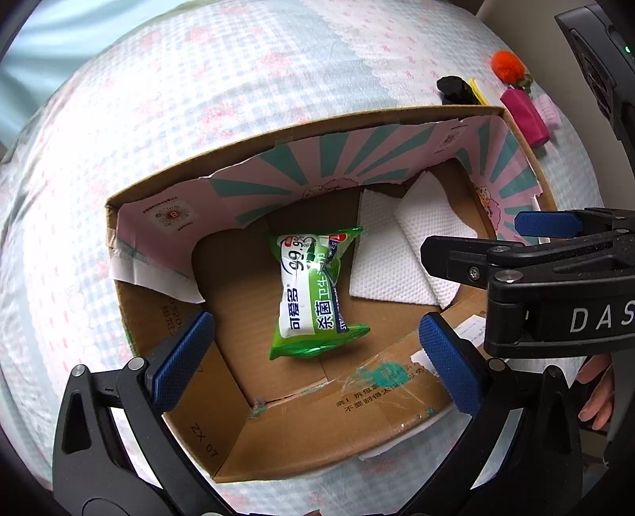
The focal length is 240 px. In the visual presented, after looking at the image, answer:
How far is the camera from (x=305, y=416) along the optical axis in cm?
13.3

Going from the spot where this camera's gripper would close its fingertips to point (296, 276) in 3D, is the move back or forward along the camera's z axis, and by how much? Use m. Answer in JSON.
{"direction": "forward", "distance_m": 0.026}

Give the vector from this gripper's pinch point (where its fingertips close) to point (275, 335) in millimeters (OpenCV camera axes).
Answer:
(-29, 29, 27)

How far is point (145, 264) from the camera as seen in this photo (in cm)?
11.9

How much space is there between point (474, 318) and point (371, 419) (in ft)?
0.378

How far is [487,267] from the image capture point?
0.069 meters

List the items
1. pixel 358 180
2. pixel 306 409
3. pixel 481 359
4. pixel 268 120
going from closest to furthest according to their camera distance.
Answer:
pixel 481 359
pixel 306 409
pixel 358 180
pixel 268 120

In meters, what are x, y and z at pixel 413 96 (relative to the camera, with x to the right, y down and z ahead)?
(0.121, -0.187, 0.256)

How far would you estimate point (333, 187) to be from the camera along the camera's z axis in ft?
0.656

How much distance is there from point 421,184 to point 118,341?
1.132 ft

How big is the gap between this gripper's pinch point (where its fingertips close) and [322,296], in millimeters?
22

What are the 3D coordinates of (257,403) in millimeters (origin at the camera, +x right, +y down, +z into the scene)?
(-52, 137, 172)

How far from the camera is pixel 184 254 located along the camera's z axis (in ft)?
0.568

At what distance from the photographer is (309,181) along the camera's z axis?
0.177 meters

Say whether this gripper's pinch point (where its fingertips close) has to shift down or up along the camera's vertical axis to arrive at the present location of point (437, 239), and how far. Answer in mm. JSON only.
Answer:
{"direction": "up", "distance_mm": 36}

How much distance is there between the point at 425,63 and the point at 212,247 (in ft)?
1.255

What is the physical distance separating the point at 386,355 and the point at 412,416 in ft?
0.244

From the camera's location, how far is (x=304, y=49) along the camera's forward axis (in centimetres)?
25.4

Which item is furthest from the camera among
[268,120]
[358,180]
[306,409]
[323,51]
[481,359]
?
[323,51]

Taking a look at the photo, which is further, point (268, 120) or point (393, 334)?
point (268, 120)

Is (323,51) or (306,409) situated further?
(323,51)

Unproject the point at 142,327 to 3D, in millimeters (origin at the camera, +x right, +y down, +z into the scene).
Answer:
(-94, 46, 100)

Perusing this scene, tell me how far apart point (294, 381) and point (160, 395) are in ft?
0.480

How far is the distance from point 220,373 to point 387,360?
0.128 meters

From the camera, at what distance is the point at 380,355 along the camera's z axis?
0.181 m

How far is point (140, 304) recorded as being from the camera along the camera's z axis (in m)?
0.106

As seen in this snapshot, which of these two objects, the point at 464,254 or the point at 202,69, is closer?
the point at 464,254
